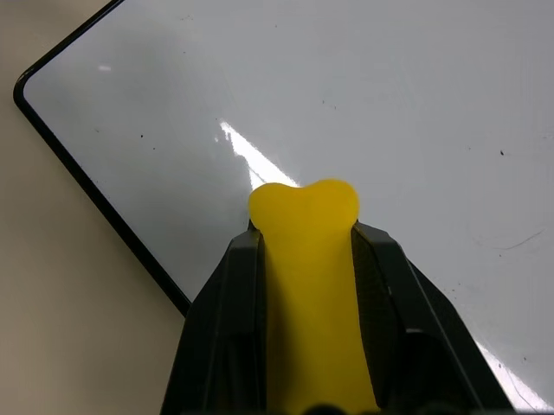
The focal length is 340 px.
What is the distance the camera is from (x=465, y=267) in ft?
0.37

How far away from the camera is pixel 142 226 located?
12.4 cm

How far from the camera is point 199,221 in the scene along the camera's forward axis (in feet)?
0.42

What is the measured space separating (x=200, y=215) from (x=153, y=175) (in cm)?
2.5

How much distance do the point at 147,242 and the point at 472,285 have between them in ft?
0.37

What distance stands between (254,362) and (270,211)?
46 millimetres

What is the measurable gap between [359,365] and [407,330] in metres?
0.03

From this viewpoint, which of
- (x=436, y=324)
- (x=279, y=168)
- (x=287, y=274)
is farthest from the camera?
(x=279, y=168)

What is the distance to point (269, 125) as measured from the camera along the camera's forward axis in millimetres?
136

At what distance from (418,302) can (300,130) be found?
86 millimetres

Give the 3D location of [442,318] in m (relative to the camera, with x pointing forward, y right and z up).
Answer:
(0.064, 0.032, -0.021)

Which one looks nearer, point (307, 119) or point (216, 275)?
point (216, 275)

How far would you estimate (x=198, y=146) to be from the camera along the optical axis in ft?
0.45

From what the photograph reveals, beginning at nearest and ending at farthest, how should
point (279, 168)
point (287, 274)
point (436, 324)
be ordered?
point (436, 324)
point (287, 274)
point (279, 168)

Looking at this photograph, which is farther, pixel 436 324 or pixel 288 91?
pixel 288 91

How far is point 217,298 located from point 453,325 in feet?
0.15

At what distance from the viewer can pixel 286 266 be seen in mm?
93

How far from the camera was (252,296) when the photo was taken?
0.220 ft

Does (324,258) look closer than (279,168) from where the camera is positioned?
Yes

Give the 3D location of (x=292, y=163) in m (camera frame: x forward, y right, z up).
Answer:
(0.132, 0.008, 0.017)

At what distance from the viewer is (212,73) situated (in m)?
0.14

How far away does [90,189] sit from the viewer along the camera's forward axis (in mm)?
126

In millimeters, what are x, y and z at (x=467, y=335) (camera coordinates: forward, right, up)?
(62, 36, -24)
